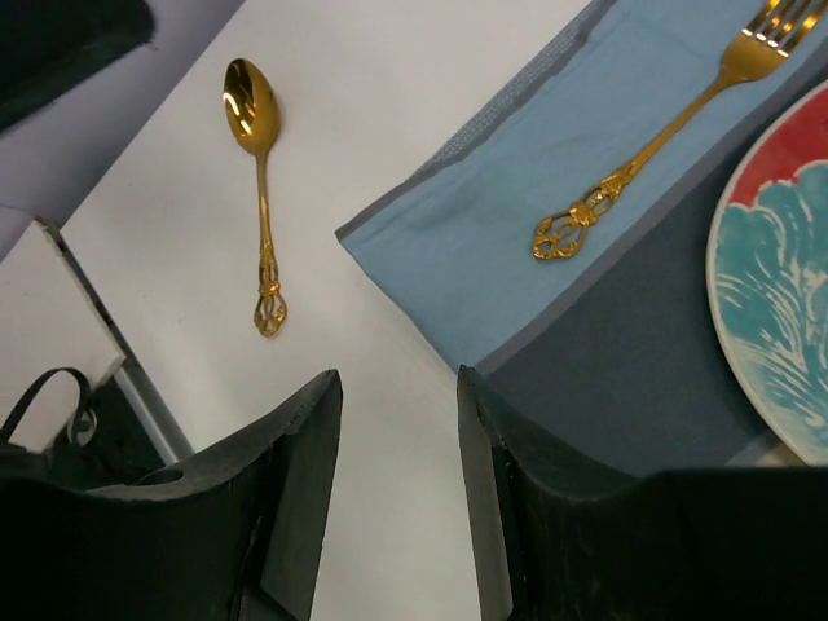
> What side-to-side motion aligns the claw with the gold spoon @ (251, 106) in m?
Estimate: 0.109 metres to the left.
> In a straight line, how far is the plate @ (769, 233) from the fingertips in m?
0.193 metres.
> remaining TCP advance to the gold fork @ (766, 42) in m?
The gold fork @ (766, 42): 0.188 metres.
